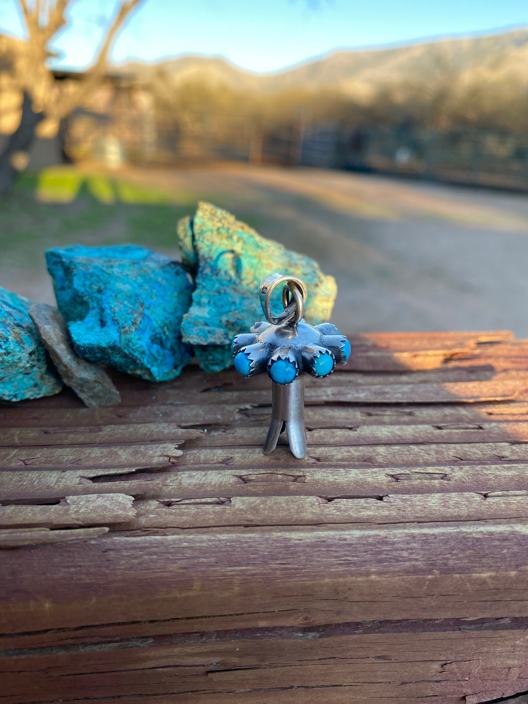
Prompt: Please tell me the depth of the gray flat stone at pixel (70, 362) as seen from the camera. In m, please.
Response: 0.169 m

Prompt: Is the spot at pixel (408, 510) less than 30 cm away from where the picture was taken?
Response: yes

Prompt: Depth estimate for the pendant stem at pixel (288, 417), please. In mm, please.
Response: 154 mm

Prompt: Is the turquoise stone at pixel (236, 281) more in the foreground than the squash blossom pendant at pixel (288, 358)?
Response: no

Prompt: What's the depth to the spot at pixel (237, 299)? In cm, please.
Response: 18.9 cm

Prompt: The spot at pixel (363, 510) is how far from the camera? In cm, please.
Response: 14.2 cm

